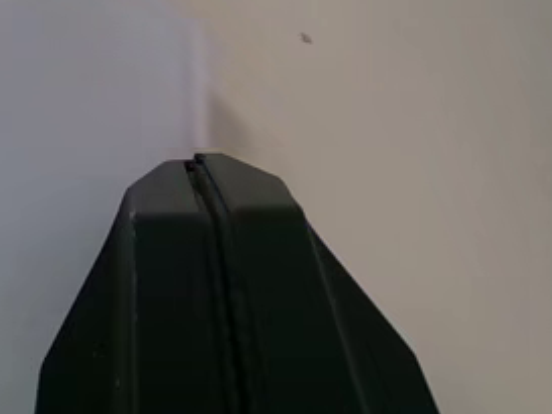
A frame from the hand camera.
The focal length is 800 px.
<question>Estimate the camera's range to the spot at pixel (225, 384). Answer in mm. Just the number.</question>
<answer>62</answer>
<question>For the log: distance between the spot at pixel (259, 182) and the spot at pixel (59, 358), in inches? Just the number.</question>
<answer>1.1</answer>
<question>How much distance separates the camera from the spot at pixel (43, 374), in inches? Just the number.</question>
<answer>2.5</answer>
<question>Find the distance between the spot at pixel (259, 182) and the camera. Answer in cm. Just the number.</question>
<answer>8.3</answer>
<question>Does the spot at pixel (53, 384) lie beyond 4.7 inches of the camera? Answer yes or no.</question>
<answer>No.</answer>
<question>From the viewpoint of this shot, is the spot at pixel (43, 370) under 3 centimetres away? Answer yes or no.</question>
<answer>No.</answer>
